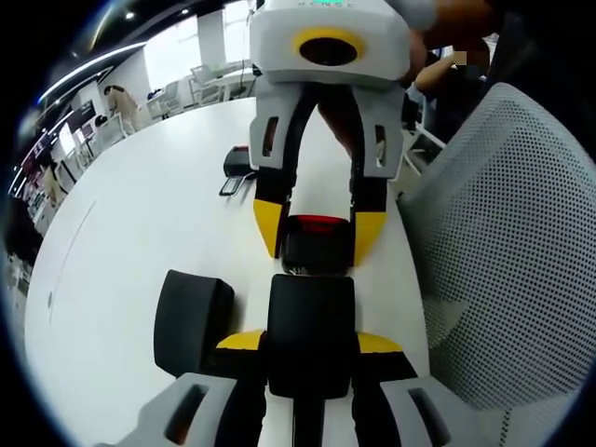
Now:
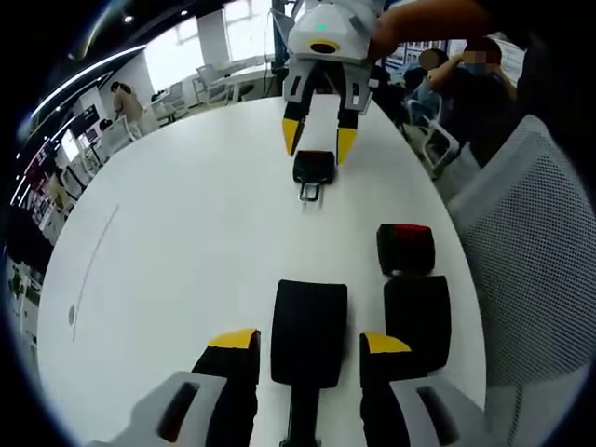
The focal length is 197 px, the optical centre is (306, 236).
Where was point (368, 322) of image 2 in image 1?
[263, 326]
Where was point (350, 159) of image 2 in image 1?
hidden
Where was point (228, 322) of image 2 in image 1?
[146, 306]
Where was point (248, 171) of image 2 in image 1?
[194, 169]
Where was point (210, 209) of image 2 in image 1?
[156, 204]
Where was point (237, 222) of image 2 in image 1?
[171, 216]
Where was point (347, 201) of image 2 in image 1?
hidden
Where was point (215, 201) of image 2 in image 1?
[161, 197]
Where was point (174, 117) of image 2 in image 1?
[167, 116]
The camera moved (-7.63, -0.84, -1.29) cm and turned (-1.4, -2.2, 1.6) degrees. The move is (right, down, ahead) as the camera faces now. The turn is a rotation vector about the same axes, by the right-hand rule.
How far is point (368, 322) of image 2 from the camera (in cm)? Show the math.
Match in image 1: (263, 326)
Lens distortion: too large to triangulate
Depth by eye ≈ 14.9 cm
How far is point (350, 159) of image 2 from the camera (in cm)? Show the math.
Match in image 1: hidden, so can't triangulate
Depth by eye ≈ 26.8 cm
